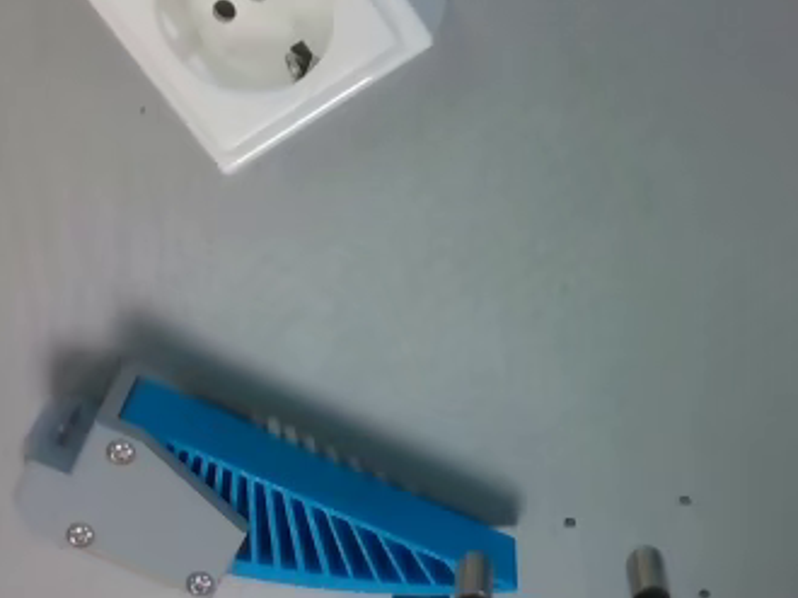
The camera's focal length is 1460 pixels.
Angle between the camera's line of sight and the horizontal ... 65 deg
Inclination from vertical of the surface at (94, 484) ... 88 deg
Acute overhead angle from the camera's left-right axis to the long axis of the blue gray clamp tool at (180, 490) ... 27 deg
